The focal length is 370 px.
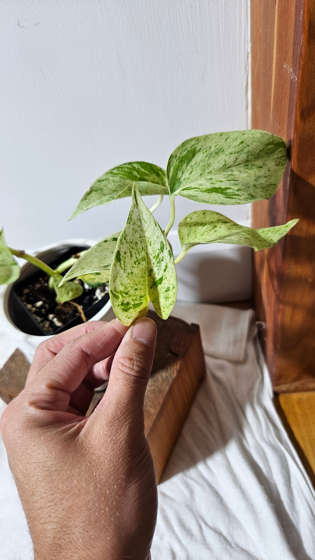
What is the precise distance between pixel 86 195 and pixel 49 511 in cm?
31

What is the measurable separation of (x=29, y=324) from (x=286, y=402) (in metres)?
0.46

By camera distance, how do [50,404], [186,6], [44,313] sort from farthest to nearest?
1. [44,313]
2. [186,6]
3. [50,404]

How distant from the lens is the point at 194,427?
2.16 feet

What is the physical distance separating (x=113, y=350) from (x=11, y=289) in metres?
0.28

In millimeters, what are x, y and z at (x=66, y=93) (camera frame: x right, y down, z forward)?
(-139, -285, 570)

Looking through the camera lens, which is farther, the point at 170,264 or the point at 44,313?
the point at 44,313

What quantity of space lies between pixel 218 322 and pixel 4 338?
492mm

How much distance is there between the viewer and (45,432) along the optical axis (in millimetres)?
347

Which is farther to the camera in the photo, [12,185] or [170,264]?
[12,185]

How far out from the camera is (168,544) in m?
0.55

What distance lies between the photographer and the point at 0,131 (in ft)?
2.03

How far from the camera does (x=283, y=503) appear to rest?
56 cm

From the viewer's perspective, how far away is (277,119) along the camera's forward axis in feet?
1.37

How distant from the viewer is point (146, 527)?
36 cm

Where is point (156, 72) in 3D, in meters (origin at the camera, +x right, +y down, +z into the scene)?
(0.00, -0.30, 0.54)

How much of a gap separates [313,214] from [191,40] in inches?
11.9

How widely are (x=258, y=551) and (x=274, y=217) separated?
1.51 ft

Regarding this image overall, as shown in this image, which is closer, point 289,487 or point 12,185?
point 289,487

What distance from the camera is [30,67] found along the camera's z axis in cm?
54

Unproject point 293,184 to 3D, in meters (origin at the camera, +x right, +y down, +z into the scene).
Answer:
(0.14, -0.10, 0.39)

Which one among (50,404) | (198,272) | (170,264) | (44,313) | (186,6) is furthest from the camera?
(198,272)

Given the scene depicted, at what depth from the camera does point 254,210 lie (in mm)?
659
